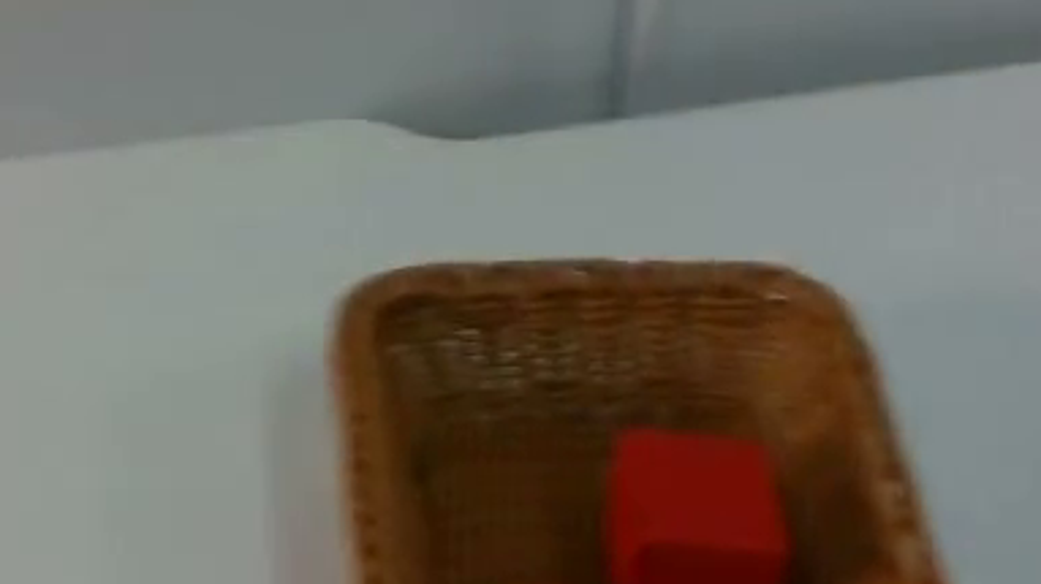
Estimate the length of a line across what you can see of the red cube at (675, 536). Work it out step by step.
Actual size ≈ 5.7 cm
Edge pixels: (607, 536), (786, 536)
Size in the image = 786 - 607 = 179 px
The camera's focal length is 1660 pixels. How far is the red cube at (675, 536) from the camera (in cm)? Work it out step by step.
Depth = focal length · actual size / size in the image = 1660 · 5.7 / 179 = 52.9 cm
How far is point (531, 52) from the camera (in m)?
0.794
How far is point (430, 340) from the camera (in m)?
0.628
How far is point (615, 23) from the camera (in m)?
0.790
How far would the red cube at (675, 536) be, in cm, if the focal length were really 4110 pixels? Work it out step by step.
Depth = focal length · actual size / size in the image = 4110 · 5.7 / 179 = 130.9 cm
